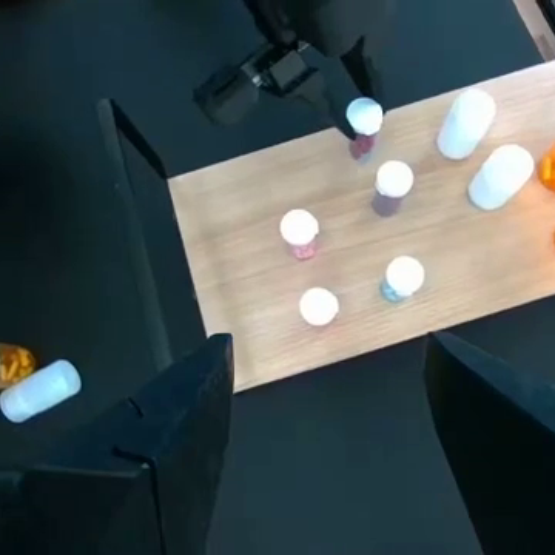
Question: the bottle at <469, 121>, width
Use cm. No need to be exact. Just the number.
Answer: 3

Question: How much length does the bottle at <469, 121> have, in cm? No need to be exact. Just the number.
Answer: 6

